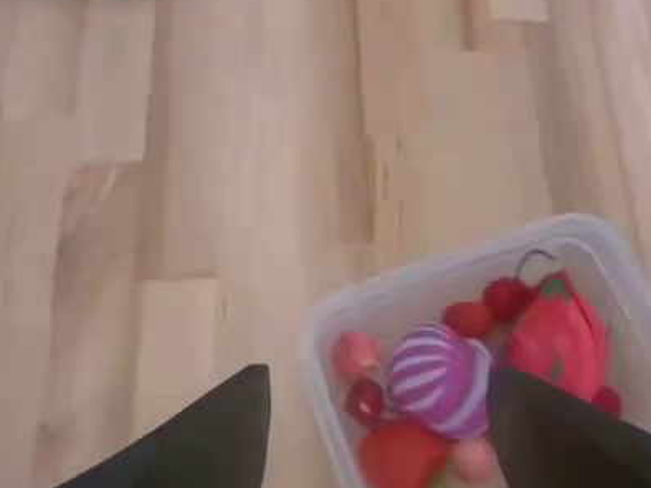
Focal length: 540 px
Horizontal and vertical move so the jaws point at the red fruit at (403,452)?
A. left 2.1 cm, down 10.4 cm B. right 2.1 cm, up 10.4 cm C. right 2.1 cm, down 10.4 cm D. left 2.1 cm, up 10.4 cm
=> C.
How big is the gap between the gripper tips and the striped ball at (441,361)?
A. 29.3 cm B. 14.7 cm
=> B.
How far forward until the jaws are level with the red fruit at (403,452)?
A. 11.3 cm B. 5.4 cm
=> A.
